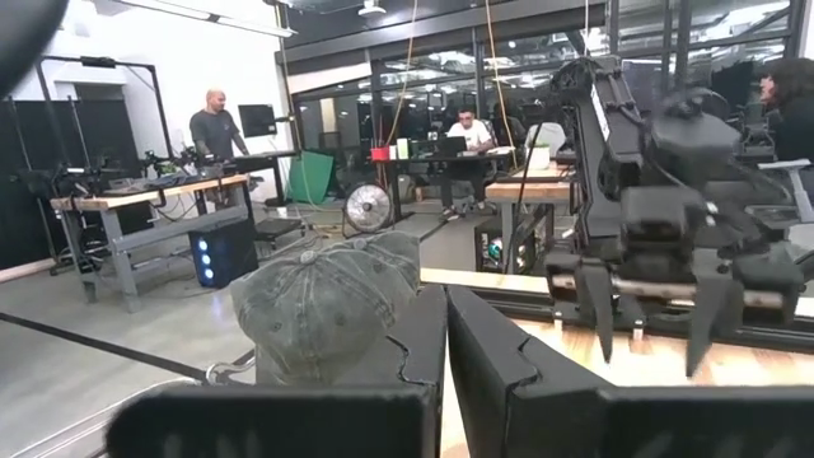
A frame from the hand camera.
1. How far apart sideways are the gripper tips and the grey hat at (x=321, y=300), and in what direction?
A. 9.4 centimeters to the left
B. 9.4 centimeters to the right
A. 9.4 centimeters to the left
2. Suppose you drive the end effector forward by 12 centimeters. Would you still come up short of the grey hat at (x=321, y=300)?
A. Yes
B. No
A. Yes
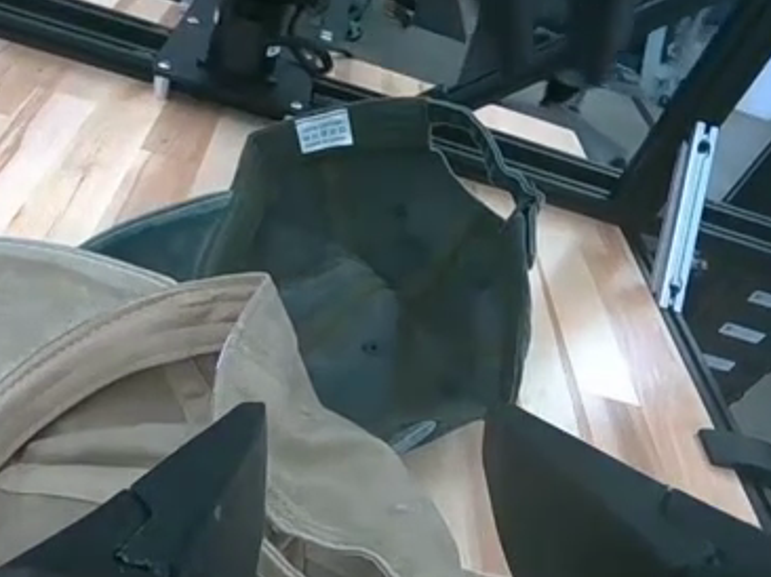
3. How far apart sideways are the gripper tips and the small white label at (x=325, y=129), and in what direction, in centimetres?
0.7 centimeters to the left.
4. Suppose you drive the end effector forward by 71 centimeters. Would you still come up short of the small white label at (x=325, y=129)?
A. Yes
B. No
B. No
